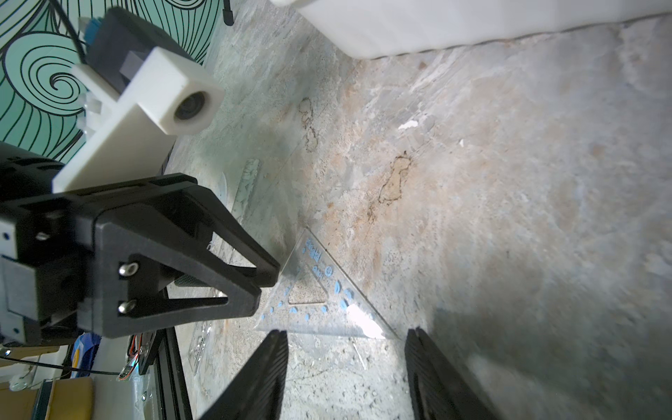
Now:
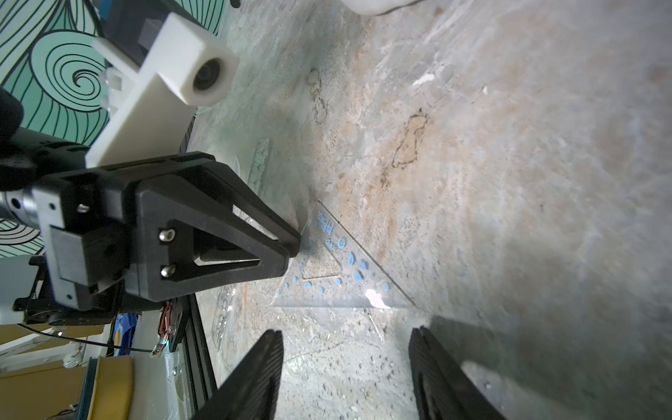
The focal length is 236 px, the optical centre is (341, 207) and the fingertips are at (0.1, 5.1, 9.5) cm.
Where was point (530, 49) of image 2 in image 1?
[499, 113]
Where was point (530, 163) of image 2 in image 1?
[499, 213]
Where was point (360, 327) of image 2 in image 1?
[344, 355]
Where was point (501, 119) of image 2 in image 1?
[474, 171]
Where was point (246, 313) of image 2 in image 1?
[227, 335]
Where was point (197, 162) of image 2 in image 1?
[178, 186]
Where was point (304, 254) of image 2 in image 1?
[290, 279]
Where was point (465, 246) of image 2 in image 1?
[443, 283]
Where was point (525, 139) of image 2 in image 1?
[495, 191]
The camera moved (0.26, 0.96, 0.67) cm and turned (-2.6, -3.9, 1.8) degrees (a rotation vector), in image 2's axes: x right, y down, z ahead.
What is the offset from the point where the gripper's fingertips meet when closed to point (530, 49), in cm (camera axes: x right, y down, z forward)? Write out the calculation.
Same point in image 1: (499, 113)
Lens distortion: small
With the camera's turn undone = (499, 113) rotated by (2.6, 3.9, -1.8) degrees = (524, 90)
Disparity in y = 90 - 49 = 41 px
Pixels from centre = 90 - 207 = -117 px
Depth = (focal length * move down - pixels from centre * move ahead) / disparity = (236 * 0.96 - (-117) * 0.67) / 41 = (226.56 - (-78.39)) / 41 = 304.95 / 41 = 7.4 cm
Right of the camera ~ 6.0 cm
Down from the camera ~ -4.7 cm
From the fingertips = (right, down, depth) - fingertips = (6.0, -4.7, 7.4) - (0.1, 5.1, 9.5) = (5.9, -9.8, -2.1) cm
Would closing now pinch that exact spot? no
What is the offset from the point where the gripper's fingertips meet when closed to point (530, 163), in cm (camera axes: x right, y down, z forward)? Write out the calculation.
Same point in image 1: (499, 213)
Lens distortion: small, but non-square pixels can throw off triangulation
Depth ~ 7.7 cm
Right of the camera = (x - centre x) * depth / focal length = (530 - 341) * 7.7 / 236 = 6.2 cm
Down from the camera = (y - centre y) * depth / focal length = (163 - 207) * 7.7 / 236 = -1.4 cm
From the fingertips = (right, down, depth) - fingertips = (6.2, -1.4, 7.7) - (0.1, 5.1, 9.5) = (6.1, -6.5, -1.8) cm
Would closing now pinch that exact spot? no
